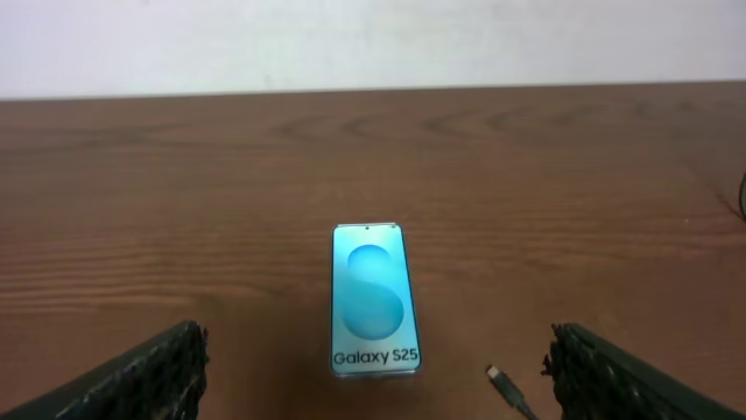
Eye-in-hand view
Measuring distance in pixels from the image's bottom edge, which of the phone near (373, 300) or the charger near (502, 383) is closer?
The charger
In a horizontally mirrored copy of this shot, the charger near (502, 383) sits on which side of the phone near (373, 300), left or right?
Left
From the camera's view, which side of the charger near (502, 383), left or right, is nearer to the gripper?
Left
Suppose the image is rotated 180 degrees. Which of the phone near (373, 300) or the charger near (502, 383) would end up nearer the bottom edge?
The phone
